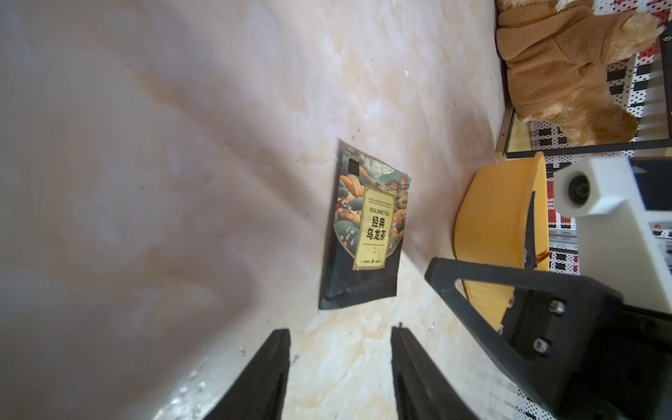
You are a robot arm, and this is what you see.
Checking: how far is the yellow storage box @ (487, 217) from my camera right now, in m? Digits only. 0.24
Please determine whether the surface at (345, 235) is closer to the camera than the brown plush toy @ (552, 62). Yes.
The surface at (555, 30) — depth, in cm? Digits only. 29
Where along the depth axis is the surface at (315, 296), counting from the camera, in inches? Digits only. 5
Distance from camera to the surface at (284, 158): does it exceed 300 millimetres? No.
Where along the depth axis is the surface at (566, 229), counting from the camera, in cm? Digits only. 71
